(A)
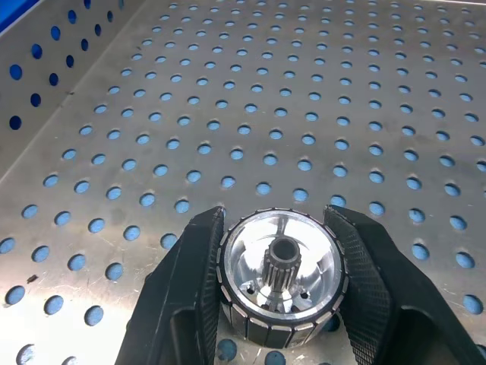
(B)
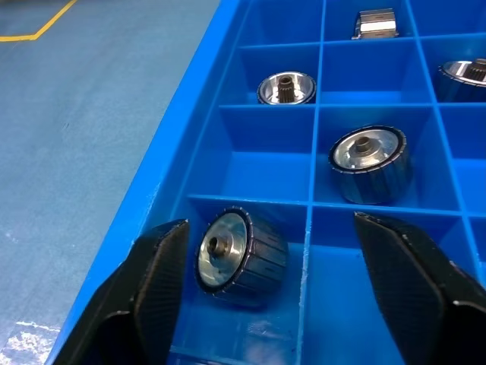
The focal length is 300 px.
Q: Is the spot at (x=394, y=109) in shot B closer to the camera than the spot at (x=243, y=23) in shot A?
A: Yep.
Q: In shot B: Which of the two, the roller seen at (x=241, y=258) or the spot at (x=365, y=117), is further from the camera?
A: The spot at (x=365, y=117).
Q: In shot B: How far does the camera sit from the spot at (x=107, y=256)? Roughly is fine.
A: ~109 mm.
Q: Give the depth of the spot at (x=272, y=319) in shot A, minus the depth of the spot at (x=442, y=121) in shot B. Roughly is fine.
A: -84 mm.
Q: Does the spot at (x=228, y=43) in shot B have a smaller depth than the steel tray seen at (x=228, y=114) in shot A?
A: Nope.
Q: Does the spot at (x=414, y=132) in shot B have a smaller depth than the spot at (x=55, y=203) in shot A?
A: Nope.
